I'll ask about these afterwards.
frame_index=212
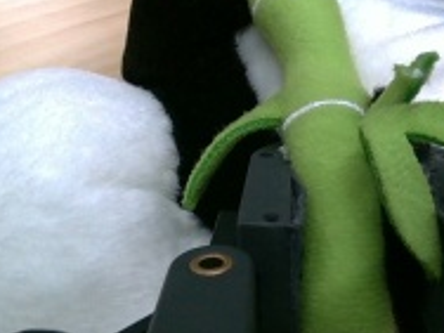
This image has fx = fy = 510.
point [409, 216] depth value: 81 mm
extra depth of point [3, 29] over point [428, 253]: 208 mm
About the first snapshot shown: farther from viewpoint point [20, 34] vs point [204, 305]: Point [20, 34]
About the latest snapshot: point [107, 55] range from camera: 282 mm
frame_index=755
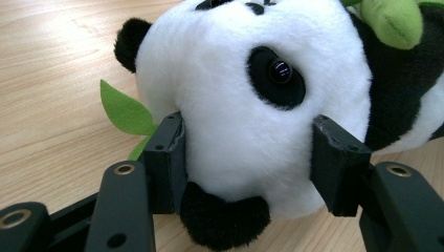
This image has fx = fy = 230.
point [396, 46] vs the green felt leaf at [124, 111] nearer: Point [396, 46]
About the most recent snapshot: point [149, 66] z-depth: 99 mm
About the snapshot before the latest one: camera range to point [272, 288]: 80 mm
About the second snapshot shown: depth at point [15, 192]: 120 mm
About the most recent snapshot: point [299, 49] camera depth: 78 mm
